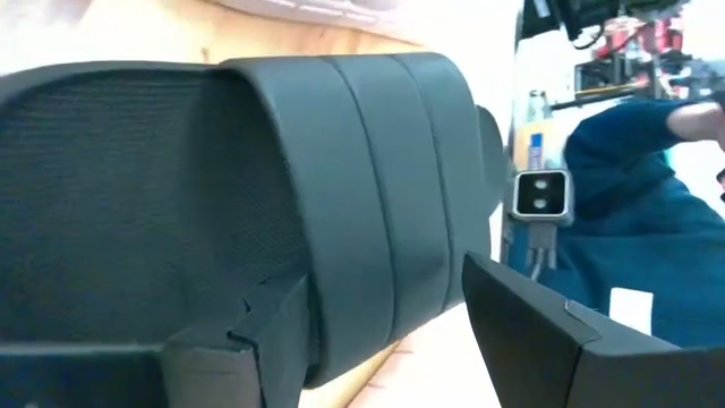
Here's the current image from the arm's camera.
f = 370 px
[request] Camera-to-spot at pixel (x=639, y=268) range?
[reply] 78.1 centimeters
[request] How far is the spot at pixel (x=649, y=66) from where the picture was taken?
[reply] 341.8 centimeters
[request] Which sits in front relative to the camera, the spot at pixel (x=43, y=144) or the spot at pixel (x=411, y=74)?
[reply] The spot at pixel (x=43, y=144)
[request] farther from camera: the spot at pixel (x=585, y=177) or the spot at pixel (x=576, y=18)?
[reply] The spot at pixel (x=585, y=177)
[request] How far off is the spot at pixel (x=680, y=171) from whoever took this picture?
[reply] 84.7 centimeters
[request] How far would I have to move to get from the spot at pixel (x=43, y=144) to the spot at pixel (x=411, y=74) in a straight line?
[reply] 9.9 centimeters
